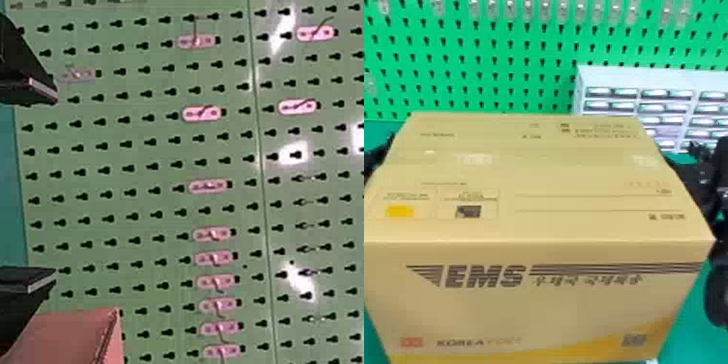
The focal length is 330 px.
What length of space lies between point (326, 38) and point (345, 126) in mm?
213

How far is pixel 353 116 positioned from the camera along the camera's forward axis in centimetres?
75.3

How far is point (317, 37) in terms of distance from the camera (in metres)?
0.758

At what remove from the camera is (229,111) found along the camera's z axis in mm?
761

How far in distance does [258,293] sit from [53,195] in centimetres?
53.1

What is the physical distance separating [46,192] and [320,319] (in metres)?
0.712

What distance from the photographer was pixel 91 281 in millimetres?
771

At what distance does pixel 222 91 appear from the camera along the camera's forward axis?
78.9cm

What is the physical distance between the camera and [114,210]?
76.9 centimetres

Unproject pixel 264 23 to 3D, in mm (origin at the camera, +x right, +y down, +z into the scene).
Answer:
(196, -374, 762)

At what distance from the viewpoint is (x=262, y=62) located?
0.786 m

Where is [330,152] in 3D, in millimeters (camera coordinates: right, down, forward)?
(347, -69, 749)

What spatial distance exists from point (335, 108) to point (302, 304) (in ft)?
1.536

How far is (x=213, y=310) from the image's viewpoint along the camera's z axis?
29.97 inches

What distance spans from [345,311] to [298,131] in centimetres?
44.5

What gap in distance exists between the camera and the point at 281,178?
75.0 cm

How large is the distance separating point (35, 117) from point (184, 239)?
448mm

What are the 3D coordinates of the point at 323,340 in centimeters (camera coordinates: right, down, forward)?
(33.7, 37.7, 75.5)
